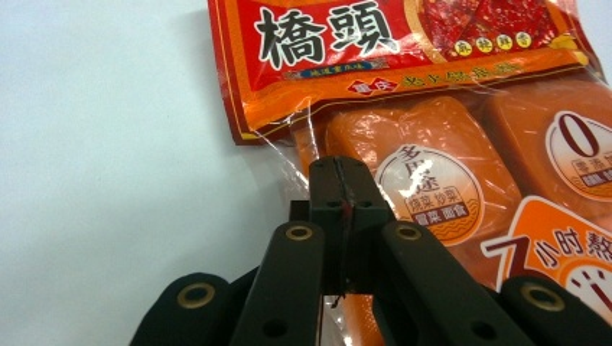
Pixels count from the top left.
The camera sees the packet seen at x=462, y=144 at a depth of 10cm.
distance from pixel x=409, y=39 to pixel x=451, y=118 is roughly 5cm
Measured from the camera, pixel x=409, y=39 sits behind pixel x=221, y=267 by 3cm.
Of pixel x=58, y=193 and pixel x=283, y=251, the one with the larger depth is pixel x=58, y=193.
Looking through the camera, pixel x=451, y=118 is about 11cm away.
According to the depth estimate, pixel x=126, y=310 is 10cm from the camera.
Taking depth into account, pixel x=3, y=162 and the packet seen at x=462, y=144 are 17cm apart.
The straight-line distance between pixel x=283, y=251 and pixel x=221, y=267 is 5cm.
